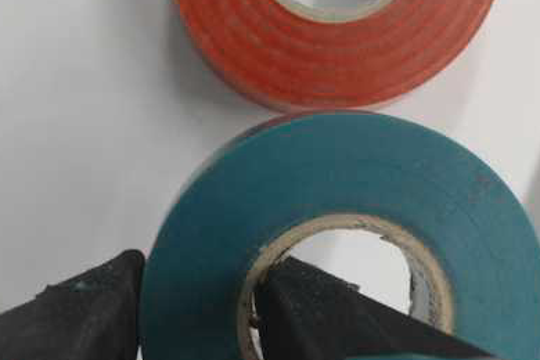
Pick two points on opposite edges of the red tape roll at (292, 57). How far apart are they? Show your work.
Real size ≈ 6.6 cm
Edge pixels: (182, 13), (486, 13)
Size in pixels = 486 − 182 = 304 px
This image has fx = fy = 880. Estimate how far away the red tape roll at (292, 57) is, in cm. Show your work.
Distance from the camera = focal length × real size ÷ size in pixels = 880 × 6.6 ÷ 304 = 19.1 cm
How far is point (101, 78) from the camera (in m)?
0.214
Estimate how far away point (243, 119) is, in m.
0.212
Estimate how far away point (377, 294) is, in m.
0.211
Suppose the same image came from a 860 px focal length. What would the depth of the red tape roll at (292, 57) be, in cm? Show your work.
Distance from the camera = focal length × real size ÷ size in pixels = 860 × 6.6 ÷ 304 = 18.7 cm
